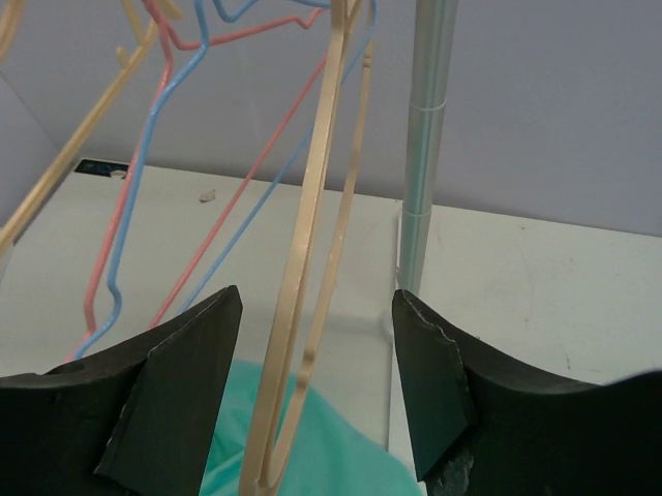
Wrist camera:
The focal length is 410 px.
Which one's nearer, pixel (x=487, y=367) or pixel (x=407, y=96)? pixel (x=487, y=367)
Give the depth of the post at (x=424, y=155) relative to the camera. Answer in m. A rough figure will do. 0.27
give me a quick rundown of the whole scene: Two black gripper fingers are on either side of a beige plastic hanger, with more hangers in pink, blue and beige to the left. A grey metal pole stands to the right, and some teal fabric is visible low down between the fingers. Behind it all are a pale surface and a plain grey wall.
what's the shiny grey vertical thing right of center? It's a metal pole.
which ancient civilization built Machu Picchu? The Inca
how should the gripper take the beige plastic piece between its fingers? Gently, without bending it
